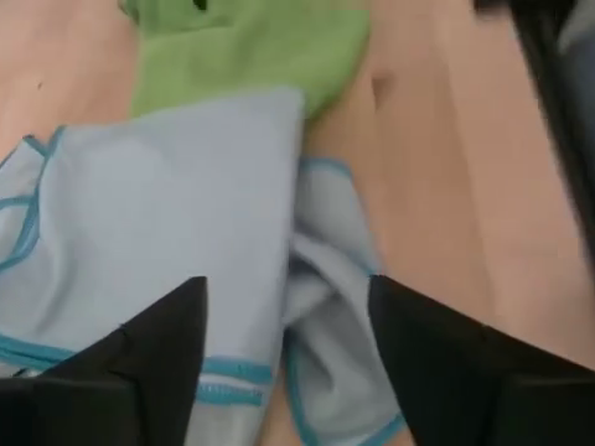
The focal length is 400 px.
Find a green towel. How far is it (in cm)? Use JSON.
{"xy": [223, 47], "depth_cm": 26.6}
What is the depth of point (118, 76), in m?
0.344
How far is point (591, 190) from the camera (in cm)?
20.4
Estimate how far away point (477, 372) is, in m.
0.063
